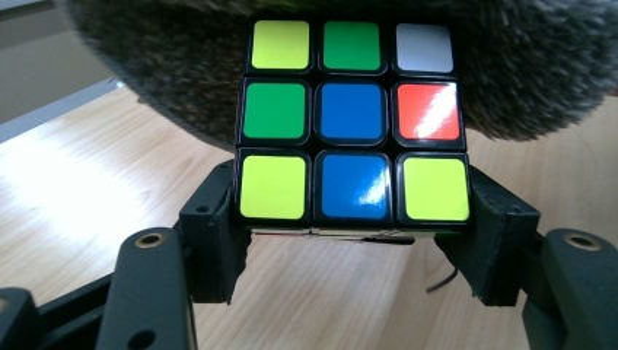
Input: Tell me if the puzzle cube at (350, 120) is nearer to the camera than 21 centimetres.
Output: yes
Input: How far does the camera sit from pixel (423, 95)? Answer in cm.
Output: 8.6 centimetres
Input: Next, the distance between pixel (298, 288) and the puzzle cube at (350, 120). Answer in cm.
Output: 12.7 centimetres
Input: Has pixel (448, 166) got more than 4 centimetres of space between it and the camera?
Output: yes
Input: For this photo, is pixel (295, 136) or pixel (133, 78) closer to the camera?
Output: pixel (295, 136)
Input: Let me know the depth of pixel (454, 185). Answer in cm.
Output: 8.1 centimetres
